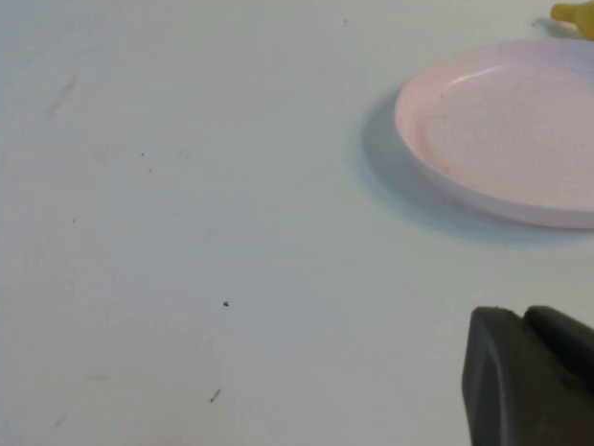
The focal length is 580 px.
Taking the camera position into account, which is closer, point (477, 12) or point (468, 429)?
point (468, 429)

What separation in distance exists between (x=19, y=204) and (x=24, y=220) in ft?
0.061

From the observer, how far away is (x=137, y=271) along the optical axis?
12.65 inches

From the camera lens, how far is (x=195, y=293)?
0.303 meters

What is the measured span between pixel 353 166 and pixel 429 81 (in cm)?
9.2

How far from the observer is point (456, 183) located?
306 millimetres

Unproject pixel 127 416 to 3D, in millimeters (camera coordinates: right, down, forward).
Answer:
(-74, 85, 255)

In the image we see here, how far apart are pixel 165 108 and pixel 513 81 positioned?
254mm

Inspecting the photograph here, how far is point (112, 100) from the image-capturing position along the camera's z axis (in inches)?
18.40

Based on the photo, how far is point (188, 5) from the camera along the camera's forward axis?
588mm

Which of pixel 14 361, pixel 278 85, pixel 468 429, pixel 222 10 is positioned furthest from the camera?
pixel 222 10

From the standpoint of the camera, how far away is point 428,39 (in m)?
0.469

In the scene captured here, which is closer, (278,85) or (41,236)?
(41,236)

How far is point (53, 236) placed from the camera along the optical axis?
35.4 centimetres

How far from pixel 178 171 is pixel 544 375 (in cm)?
32.8

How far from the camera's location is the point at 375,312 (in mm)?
278

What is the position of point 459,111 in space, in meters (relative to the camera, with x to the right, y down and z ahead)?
(0.108, -0.074, 0.388)

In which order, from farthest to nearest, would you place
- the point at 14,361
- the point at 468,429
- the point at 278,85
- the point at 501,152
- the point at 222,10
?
the point at 222,10 > the point at 278,85 > the point at 501,152 > the point at 14,361 > the point at 468,429

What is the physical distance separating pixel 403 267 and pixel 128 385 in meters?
0.145

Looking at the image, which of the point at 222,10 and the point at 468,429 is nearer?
the point at 468,429

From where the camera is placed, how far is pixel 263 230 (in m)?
0.331

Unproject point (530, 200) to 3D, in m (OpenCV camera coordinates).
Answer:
(0.126, -0.012, 0.317)

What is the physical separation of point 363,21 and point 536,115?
19.6 centimetres
